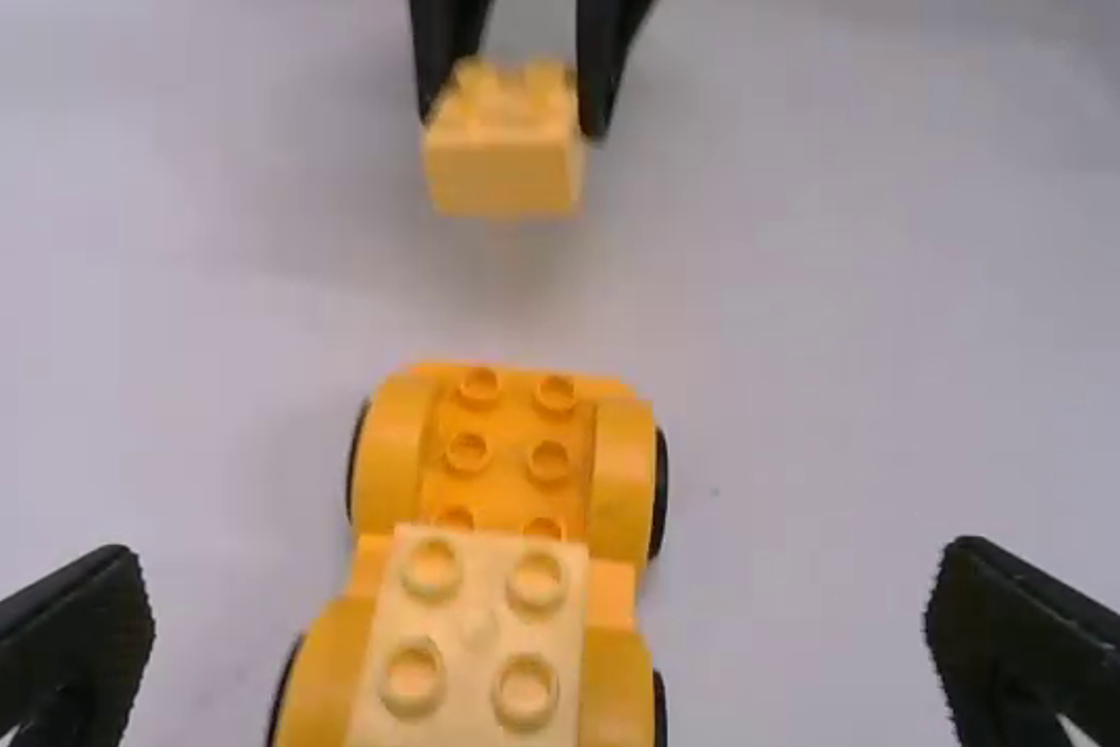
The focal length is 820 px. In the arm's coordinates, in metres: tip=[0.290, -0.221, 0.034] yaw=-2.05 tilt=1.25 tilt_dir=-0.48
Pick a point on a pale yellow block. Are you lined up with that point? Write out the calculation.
Pale yellow block: pixel (474, 649)
Going straight down, the gripper lands at: (546, 684)
Offset right in the image ≈ -0.011 m
Offset up in the image ≈ 0.006 m
Image right, in the arm's axes = (cos(yaw), sin(yaw)) = (cos(-2.05), sin(-2.05)) = (-0.461, -0.887)
Image up, in the arm's axes = (-sin(yaw), cos(yaw)) = (0.887, -0.461)
Move = offset right · image right + offset up · image up = -0.011 · (-0.461, -0.887) + 0.006 · (0.887, -0.461) = (0.010, 0.007) m
New position = tip + move = (0.290, -0.221) + (0.010, 0.007) = (0.300, -0.214) m
Length of the move = √(0.010² + 0.007²) = 0.012 m
Lined up (within 0.02 m)? 0.012 < 0.02, so yes
